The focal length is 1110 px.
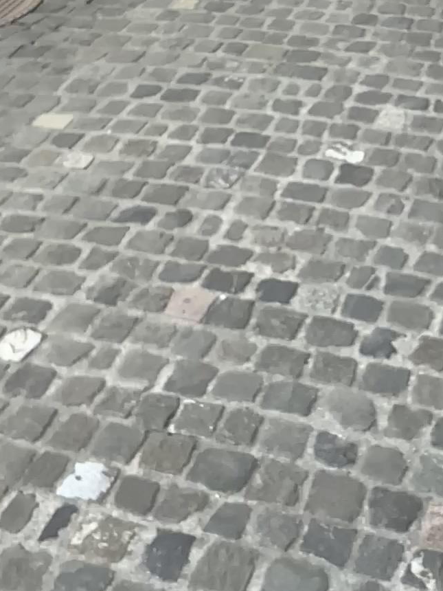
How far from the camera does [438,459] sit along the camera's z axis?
202 cm

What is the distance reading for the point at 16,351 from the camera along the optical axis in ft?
7.70

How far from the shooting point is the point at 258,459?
2052 mm

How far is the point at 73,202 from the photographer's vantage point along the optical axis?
282cm

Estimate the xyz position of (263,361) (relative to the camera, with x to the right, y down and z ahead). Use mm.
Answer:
(86, 135, 2270)

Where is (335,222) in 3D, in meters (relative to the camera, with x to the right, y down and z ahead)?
(0.28, -0.18, 2.67)

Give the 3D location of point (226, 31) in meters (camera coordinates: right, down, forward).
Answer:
(0.02, -0.87, 3.61)

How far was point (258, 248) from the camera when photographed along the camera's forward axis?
2.60 m

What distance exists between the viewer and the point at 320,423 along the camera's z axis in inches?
83.4

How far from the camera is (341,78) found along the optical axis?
329cm

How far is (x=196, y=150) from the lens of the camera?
9.81ft

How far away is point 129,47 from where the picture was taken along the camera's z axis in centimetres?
358
